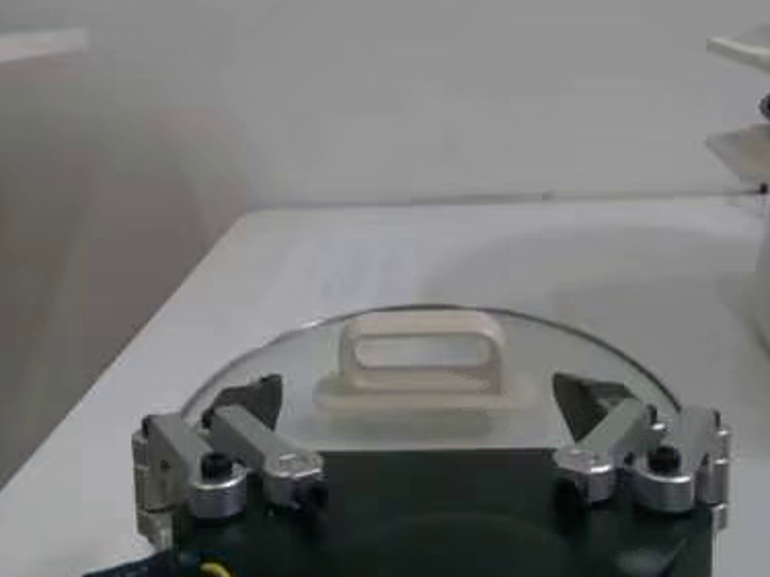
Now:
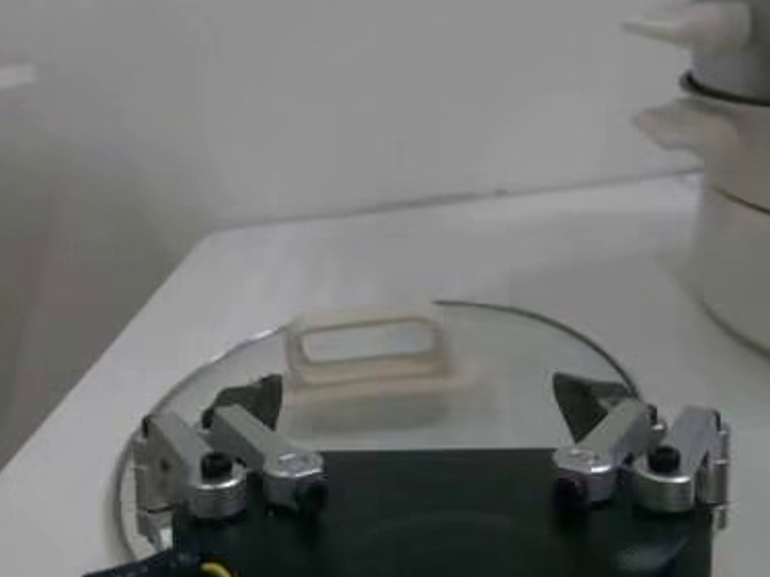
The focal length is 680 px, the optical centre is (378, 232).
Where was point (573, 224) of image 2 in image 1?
[622, 238]
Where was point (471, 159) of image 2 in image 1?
[519, 160]
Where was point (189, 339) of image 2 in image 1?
[229, 325]
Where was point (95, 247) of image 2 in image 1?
[133, 217]
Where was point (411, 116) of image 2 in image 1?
[463, 111]
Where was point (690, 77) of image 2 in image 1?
out of view
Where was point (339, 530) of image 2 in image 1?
on the gripper
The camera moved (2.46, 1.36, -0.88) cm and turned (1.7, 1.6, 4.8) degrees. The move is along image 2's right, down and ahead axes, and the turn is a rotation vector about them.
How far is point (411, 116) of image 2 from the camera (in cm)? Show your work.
Same point in image 1: (463, 111)
Lens distortion: small
Corrected for the turn = (463, 111) rotated by (-1.7, -1.6, -4.8) degrees = (434, 126)
Parallax in x = 434 - 411 = 23 px
Pixels from centre = 434 - 378 = 56 px
Depth = (focal length * move right - pixels from centre * move ahead) / parallax = (680 * 2.46 - 56 * (-0.88)) / 23 = (1672.8 - (-49.28)) / 23 = 1722.08 / 23 = 74.9 cm
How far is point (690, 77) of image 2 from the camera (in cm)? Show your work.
Same point in image 1: out of view, so can't triangulate
Depth by eye ≈ 42.7 cm
